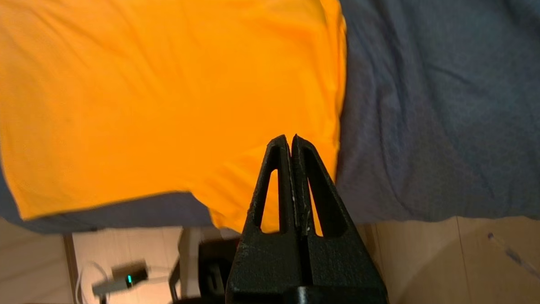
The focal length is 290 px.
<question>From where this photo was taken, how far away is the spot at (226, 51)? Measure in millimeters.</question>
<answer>343 millimeters</answer>
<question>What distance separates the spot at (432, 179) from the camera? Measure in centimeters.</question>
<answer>28.4 centimeters</answer>
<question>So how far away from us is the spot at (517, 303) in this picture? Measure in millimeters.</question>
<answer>744 millimeters</answer>
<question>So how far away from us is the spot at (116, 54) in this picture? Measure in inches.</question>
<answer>16.5 inches</answer>
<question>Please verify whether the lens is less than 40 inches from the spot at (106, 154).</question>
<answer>yes</answer>
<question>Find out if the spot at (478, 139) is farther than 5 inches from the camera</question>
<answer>yes</answer>
